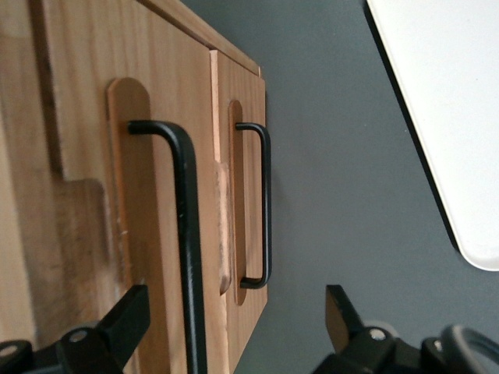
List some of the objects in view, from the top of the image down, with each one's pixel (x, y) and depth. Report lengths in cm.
1. white tray: [443, 54], 33.2 cm
2. wooden cabinet: [66, 241], 12.1 cm

